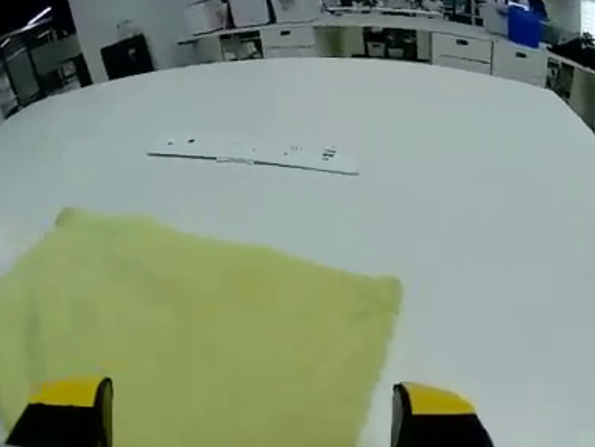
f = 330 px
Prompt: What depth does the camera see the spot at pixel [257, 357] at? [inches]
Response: 7.1

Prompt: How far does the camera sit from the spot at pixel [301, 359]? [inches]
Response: 7.0

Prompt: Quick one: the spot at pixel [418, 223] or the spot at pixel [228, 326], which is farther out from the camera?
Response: spot at pixel [418, 223]

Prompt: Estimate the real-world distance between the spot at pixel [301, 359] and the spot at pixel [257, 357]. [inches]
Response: 1.0

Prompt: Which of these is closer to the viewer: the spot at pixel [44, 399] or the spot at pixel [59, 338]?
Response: spot at pixel [44, 399]

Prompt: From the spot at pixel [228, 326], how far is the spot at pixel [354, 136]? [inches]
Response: 11.9

